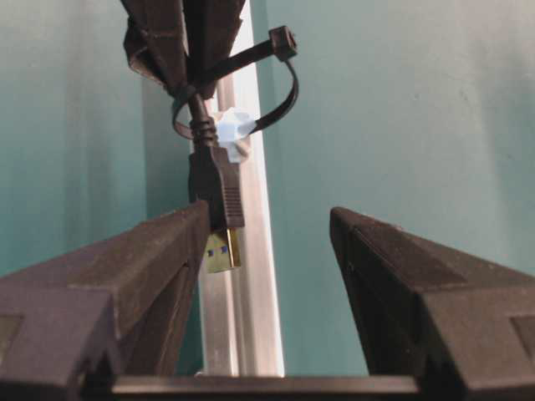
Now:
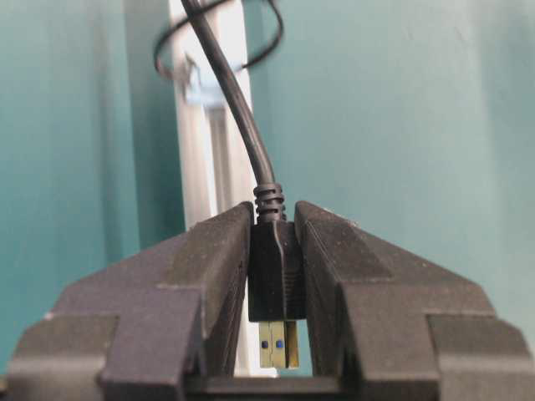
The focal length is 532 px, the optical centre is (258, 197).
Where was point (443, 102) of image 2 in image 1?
[452, 160]
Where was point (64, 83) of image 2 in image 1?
[83, 149]
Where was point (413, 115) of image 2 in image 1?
[424, 174]
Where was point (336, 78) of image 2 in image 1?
[347, 140]
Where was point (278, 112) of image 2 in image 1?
[292, 173]
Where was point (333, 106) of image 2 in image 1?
[345, 167]
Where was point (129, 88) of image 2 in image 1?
[146, 152]
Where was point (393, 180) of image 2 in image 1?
hidden
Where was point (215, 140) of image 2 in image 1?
hidden
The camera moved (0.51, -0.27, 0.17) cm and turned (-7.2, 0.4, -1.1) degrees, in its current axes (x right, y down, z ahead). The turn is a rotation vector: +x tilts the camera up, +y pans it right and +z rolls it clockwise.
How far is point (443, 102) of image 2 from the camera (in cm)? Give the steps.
Same point in image 1: (452, 160)
Lens distortion: small
With the camera's turn undone = (452, 160) rotated by (7.2, -0.4, 1.1) degrees = (452, 96)
Shift in x = 452 − 443 = 9 px, too small to triangulate
Depth by eye ≈ 25.3 cm
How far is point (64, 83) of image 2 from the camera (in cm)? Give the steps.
Same point in image 1: (83, 149)
Lens distortion: small
With the camera's turn undone = (83, 149) rotated by (7.2, -0.4, 1.1) degrees = (77, 77)
Shift in x = 77 − 64 = 13 px
Pixels from centre = 77 − 258 = -181 px
Depth = (focal length × move right − pixels from centre × move ahead) ÷ shift = (532 × 0.51 − (-181) × 0.17) ÷ 13 = (271.32 − (-30.77)) ÷ 13 = 302.09 ÷ 13 = 23.2 cm
